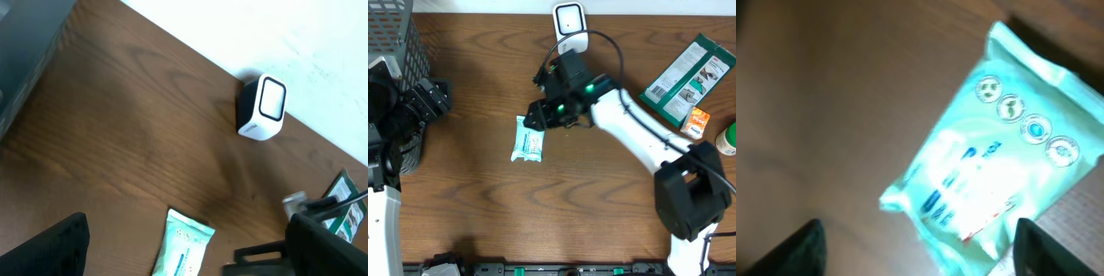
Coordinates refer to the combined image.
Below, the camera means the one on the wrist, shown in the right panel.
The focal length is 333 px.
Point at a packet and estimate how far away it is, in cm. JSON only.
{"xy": [1011, 153], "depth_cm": 15.9}
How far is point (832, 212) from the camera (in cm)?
27.9
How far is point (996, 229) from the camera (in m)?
0.168
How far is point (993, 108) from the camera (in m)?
0.165
